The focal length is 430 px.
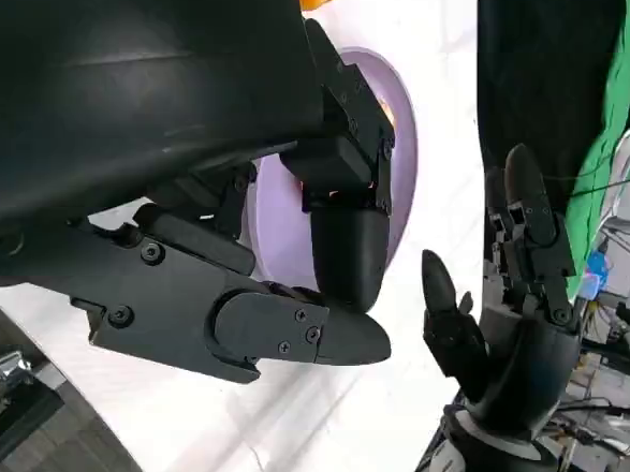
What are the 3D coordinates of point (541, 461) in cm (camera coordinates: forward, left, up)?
(20.4, -11.3, -11.4)

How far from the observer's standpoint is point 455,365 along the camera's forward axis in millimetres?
235

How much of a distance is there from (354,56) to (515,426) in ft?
0.811

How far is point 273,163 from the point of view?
272 millimetres

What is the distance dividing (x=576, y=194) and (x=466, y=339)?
71.8 cm

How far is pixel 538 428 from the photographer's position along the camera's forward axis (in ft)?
0.696

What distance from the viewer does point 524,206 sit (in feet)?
0.721

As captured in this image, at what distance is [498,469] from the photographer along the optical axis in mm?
201

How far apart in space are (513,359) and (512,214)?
7.7cm

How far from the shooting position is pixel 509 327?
0.704ft

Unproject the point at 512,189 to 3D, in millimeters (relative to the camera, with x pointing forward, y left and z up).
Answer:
(229, -109, 26)

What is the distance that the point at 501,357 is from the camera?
216mm

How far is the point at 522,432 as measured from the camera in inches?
8.19

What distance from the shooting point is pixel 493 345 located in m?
0.225

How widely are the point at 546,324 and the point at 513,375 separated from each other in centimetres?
3.1

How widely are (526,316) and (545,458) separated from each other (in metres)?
0.073

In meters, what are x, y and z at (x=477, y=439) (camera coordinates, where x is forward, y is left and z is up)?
(0.215, -0.085, -0.107)
